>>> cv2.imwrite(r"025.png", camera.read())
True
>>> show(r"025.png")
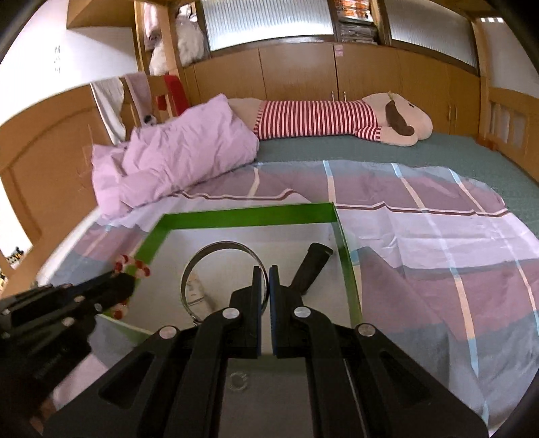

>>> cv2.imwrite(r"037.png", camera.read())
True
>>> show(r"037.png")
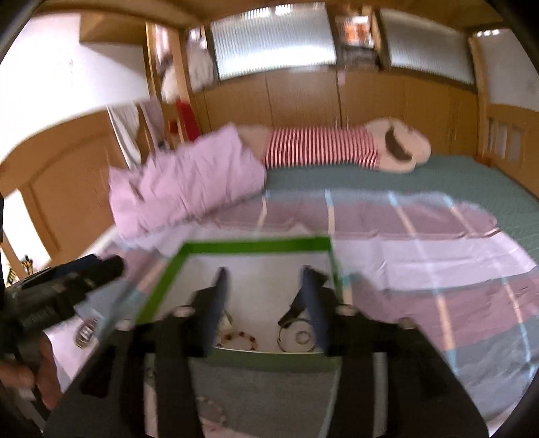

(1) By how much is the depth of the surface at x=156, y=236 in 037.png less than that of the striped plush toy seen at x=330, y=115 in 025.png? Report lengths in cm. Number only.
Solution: 21.0
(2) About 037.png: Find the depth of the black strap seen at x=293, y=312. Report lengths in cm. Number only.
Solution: 29.1
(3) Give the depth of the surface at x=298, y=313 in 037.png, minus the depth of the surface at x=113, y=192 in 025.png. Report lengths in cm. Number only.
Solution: -17.1
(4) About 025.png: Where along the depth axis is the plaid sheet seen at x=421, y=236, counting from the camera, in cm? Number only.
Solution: 28.4
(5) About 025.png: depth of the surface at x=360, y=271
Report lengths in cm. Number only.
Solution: 25.3
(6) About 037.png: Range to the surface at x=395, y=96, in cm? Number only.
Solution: 83.3
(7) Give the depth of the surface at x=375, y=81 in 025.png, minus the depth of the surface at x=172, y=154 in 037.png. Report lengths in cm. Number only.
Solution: 12.8
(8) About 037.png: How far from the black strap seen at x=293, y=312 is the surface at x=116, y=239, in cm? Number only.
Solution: 62.3
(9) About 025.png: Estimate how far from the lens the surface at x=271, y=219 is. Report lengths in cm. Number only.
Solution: 30.6
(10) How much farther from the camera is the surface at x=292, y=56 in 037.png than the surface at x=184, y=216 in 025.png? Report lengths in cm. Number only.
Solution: 59.6
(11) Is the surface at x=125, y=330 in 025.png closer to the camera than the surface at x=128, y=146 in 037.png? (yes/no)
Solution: yes
